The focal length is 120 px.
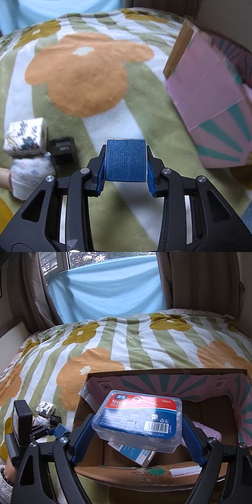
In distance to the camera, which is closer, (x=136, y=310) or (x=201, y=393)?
(x=201, y=393)

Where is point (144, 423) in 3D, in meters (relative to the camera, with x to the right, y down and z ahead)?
(0.014, 0.036, 0.090)

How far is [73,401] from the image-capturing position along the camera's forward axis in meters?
0.332

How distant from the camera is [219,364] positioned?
330 millimetres

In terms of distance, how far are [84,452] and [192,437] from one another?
8.6 centimetres

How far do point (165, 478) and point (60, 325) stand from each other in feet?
3.594

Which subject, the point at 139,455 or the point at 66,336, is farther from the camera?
the point at 66,336

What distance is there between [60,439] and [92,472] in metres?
0.103

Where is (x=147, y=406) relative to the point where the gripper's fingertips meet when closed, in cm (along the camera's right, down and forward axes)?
(0.6, -1.8, -2.3)

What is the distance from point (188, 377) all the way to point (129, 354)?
0.278 metres

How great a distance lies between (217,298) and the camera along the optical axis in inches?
24.17

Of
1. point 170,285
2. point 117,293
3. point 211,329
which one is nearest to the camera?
point 211,329

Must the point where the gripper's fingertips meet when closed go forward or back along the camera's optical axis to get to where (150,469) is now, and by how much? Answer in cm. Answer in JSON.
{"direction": "forward", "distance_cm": 2.1}

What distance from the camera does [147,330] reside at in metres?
0.574

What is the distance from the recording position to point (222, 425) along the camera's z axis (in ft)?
0.573

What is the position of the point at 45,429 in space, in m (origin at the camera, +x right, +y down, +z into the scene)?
(-0.206, 0.123, 0.229)

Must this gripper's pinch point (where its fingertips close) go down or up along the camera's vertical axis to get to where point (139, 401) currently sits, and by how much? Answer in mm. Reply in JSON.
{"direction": "up", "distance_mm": 22}

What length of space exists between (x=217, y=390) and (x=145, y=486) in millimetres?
220

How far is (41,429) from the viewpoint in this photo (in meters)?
0.222

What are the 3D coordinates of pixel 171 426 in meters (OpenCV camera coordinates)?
(0.035, 0.039, 0.084)

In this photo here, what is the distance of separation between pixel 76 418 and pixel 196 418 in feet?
0.757

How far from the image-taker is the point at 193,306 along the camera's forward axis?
736mm

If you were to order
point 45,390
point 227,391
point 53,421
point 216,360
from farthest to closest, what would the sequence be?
1. point 45,390
2. point 216,360
3. point 53,421
4. point 227,391

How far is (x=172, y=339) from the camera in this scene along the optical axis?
468 millimetres

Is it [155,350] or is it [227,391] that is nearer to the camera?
[227,391]

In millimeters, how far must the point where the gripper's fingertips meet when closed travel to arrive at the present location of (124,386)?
103

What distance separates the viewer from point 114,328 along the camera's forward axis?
2.165ft
